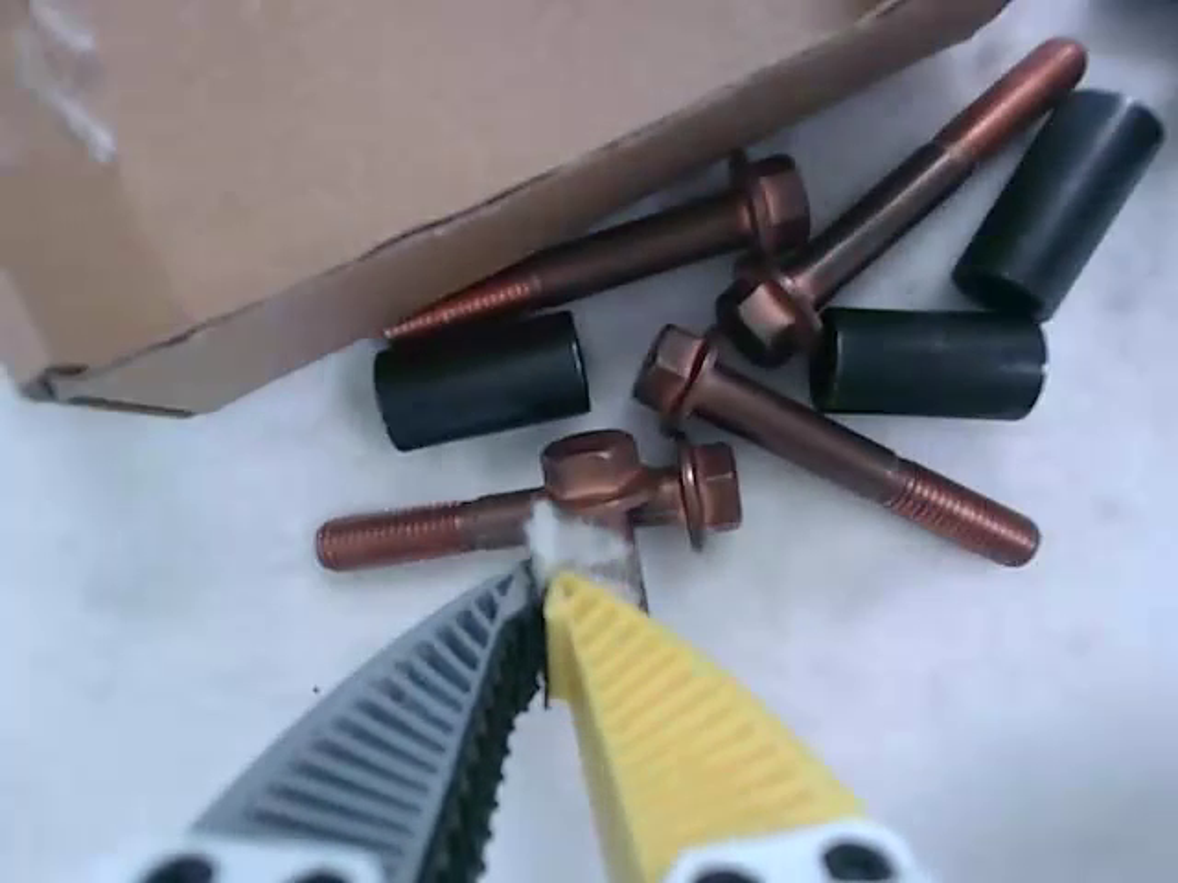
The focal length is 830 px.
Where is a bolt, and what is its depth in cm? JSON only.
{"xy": [589, 475], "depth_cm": 14.3}
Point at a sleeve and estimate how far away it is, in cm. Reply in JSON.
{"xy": [483, 378], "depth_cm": 14.6}
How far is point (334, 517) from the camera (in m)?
0.16
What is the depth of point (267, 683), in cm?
16.3
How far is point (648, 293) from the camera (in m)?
0.16
